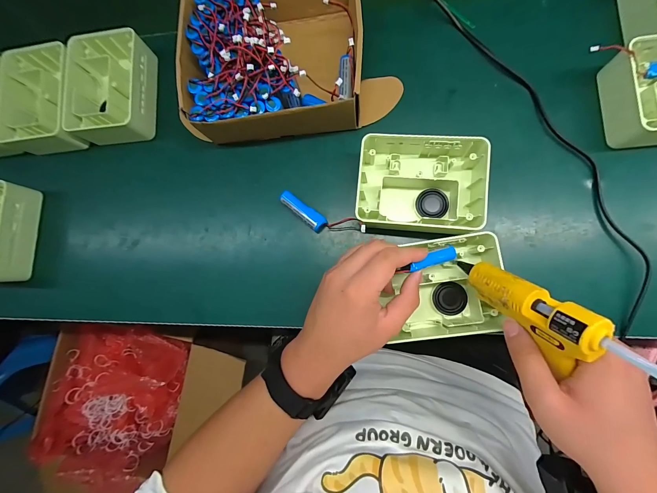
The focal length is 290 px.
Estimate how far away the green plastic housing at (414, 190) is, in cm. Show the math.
Edge pixels: (357, 182), (489, 181)
True size ≈ 15.7 cm
Size in pixels = √((489 - 357)² + (182 - 181)²) = 132 px
Depth = focal length × true size / size in pixels = 290 × 15.7 / 132 = 34.5 cm
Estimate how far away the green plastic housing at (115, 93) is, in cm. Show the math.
Edge pixels: (110, 29), (110, 144)
True size ≈ 16.5 cm
Size in pixels = 144 - 29 = 115 px
Depth = focal length × true size / size in pixels = 290 × 16.5 / 115 = 41.6 cm
